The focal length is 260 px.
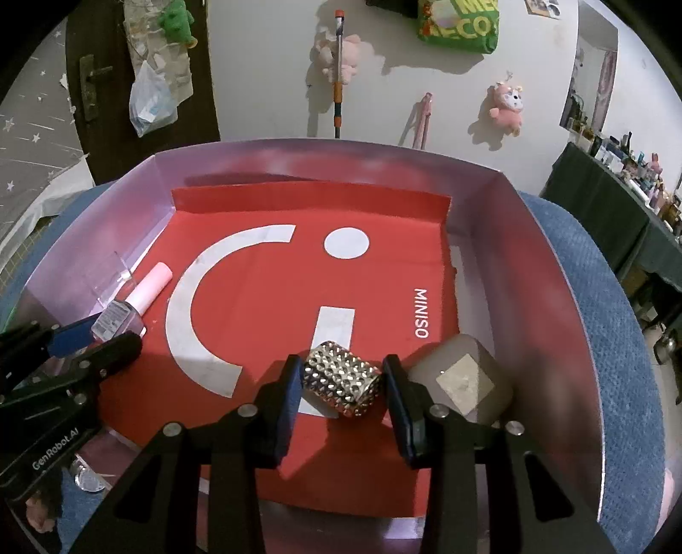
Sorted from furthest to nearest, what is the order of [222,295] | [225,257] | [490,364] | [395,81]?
1. [395,81]
2. [225,257]
3. [222,295]
4. [490,364]

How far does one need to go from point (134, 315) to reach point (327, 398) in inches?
5.18

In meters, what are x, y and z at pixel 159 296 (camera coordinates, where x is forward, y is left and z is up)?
(0.159, 0.134, 0.000)

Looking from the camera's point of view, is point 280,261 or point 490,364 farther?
point 280,261

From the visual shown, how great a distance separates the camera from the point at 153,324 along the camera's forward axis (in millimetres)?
144

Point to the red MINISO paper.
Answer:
[264,290]

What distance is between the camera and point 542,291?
9.9 centimetres

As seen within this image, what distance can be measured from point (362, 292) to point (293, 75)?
4.114 ft

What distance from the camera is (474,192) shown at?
16.9cm

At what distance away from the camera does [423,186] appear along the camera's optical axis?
0.18 m

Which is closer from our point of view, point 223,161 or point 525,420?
point 525,420

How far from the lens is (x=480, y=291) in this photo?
16.2cm

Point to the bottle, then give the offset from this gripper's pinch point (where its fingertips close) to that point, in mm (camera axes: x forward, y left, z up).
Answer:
[124, 313], offset (-5, 140, 25)

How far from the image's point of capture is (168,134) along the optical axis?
0.77m

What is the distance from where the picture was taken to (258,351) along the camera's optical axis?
0.14 metres

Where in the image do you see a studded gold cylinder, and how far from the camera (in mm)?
(342,385), 102 mm

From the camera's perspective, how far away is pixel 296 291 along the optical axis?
164 millimetres

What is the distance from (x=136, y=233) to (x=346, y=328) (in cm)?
22.1

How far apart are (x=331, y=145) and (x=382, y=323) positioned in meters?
0.13

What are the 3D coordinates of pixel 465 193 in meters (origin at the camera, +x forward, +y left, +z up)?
(0.173, -0.095, 0.078)
